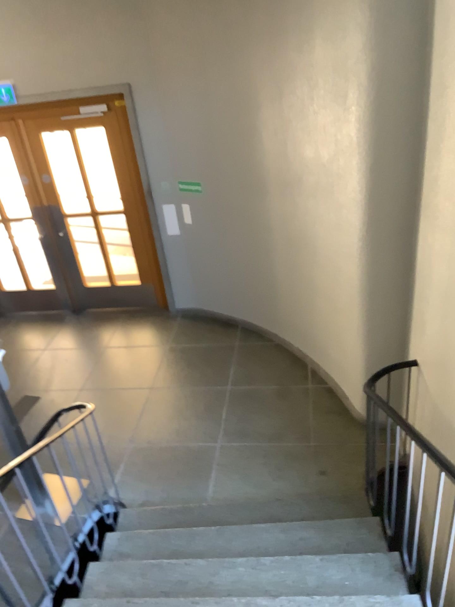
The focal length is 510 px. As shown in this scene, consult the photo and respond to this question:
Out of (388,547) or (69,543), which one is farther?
(69,543)

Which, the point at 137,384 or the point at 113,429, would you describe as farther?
the point at 137,384

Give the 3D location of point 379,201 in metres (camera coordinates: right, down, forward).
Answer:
(0.93, -0.58, 3.09)

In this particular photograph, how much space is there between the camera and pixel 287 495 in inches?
133

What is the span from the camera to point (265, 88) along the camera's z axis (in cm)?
384

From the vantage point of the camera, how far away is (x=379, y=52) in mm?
2719

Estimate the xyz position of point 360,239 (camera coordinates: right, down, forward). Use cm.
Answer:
(87, -37, 328)

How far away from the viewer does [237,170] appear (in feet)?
14.9

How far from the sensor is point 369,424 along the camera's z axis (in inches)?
109

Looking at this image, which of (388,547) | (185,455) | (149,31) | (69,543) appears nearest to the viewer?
(388,547)

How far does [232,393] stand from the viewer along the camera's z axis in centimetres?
451

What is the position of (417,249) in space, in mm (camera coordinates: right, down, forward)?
(1165, -293, 3096)

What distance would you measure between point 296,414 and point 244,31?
3.03 metres

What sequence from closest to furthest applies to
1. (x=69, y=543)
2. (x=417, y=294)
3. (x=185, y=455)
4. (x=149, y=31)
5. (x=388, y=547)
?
(x=388, y=547) < (x=417, y=294) < (x=69, y=543) < (x=185, y=455) < (x=149, y=31)

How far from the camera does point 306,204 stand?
3941 millimetres

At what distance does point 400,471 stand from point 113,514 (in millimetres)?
1949

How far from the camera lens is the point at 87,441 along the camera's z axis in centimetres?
408

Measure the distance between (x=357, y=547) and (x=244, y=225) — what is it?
295 cm

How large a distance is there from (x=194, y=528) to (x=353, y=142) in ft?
8.39

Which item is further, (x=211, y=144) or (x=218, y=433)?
(x=211, y=144)

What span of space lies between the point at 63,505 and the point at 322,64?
2.96 meters

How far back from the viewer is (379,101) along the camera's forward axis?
283cm

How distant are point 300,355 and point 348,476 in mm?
1502
